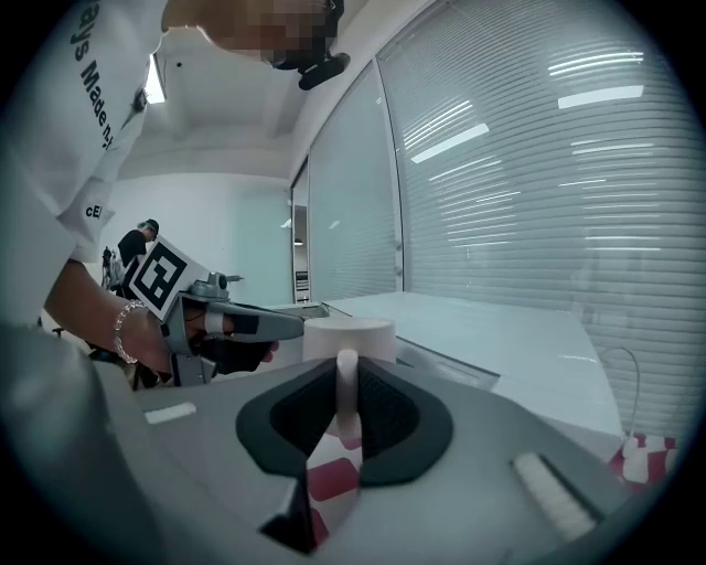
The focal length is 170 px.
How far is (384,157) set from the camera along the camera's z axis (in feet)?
2.009

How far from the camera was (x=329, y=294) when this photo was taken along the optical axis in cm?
115.7

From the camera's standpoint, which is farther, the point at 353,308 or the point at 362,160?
the point at 362,160

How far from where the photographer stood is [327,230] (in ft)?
3.741

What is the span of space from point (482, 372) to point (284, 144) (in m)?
3.335

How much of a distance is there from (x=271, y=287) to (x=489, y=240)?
235.9cm

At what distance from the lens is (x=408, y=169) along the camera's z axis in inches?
20.83

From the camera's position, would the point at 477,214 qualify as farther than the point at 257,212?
No

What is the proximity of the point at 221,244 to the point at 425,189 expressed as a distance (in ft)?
7.798

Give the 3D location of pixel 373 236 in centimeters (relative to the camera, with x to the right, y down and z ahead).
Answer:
(9.2, -18.7, 71.7)

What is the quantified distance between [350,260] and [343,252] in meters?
0.089

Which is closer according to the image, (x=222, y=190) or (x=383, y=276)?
(x=383, y=276)

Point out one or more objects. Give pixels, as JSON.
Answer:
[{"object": "handle", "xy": [345, 382]}]

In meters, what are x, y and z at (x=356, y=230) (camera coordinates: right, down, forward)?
(0.023, -0.250, 0.827)

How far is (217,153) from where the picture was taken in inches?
67.18

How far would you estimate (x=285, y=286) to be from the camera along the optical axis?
2271mm

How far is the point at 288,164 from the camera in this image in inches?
88.58

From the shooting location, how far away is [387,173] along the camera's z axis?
0.609 metres
